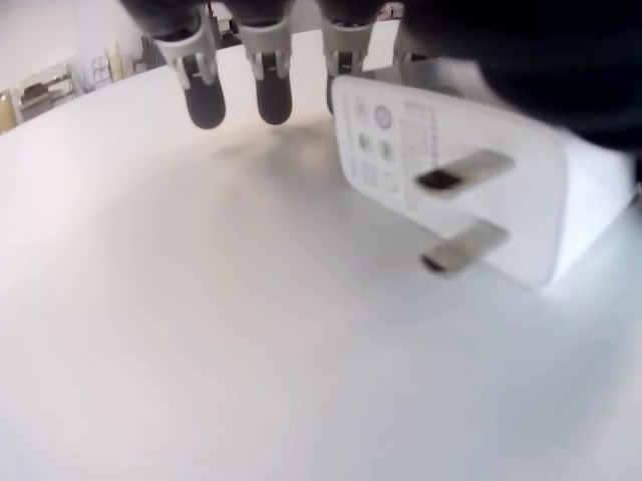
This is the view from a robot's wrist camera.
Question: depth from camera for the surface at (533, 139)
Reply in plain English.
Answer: The photo places the surface at (533, 139) at a depth of 6.4 cm.

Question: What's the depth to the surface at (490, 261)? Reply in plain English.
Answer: The surface at (490, 261) appears at a camera distance of 8.7 cm.

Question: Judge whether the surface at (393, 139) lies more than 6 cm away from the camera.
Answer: yes

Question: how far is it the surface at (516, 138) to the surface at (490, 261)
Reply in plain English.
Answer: The surface at (490, 261) lies at a distance from the surface at (516, 138) of about 3.0 cm.

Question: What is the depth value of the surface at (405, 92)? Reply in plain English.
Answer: Along the camera's viewing axis, the surface at (405, 92) is 8.6 cm out.

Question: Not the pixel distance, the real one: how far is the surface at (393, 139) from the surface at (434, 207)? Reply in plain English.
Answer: Going straight from the surface at (393, 139) to the surface at (434, 207) covers 1.9 cm.

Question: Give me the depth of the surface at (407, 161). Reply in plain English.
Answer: From the viewpoint of this photo, the surface at (407, 161) is 9.7 cm away.

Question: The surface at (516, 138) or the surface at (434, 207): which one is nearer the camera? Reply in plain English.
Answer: Between the surface at (516, 138) and the surface at (434, 207), the lens is nearest to the surface at (516, 138).

